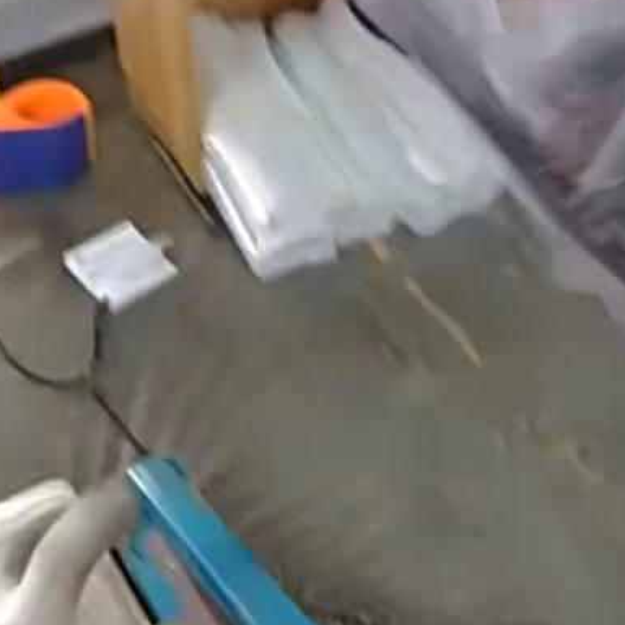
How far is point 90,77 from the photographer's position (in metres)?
1.148

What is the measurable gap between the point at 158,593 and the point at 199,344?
0.262 meters

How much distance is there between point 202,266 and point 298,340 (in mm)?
131

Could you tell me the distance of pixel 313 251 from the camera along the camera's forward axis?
0.958 m

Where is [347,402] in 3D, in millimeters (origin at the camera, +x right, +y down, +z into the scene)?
(27, 74, 836)

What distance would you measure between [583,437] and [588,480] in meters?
0.043

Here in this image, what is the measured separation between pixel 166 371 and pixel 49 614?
0.518 metres

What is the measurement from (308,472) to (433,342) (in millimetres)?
189

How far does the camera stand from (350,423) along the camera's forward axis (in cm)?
82.1

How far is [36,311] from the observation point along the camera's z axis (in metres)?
0.905

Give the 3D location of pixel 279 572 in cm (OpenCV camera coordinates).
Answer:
(-2.5, 19.5, 75.9)

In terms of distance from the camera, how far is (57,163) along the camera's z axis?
99.7 cm

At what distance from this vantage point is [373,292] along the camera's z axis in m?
0.947

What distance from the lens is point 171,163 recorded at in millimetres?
1040

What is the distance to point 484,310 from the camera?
3.126 feet

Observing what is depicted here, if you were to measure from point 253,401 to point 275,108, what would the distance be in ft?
0.923

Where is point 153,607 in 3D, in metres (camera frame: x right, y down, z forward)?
(-0.107, 0.202, 0.676)

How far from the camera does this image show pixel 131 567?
26.90 inches
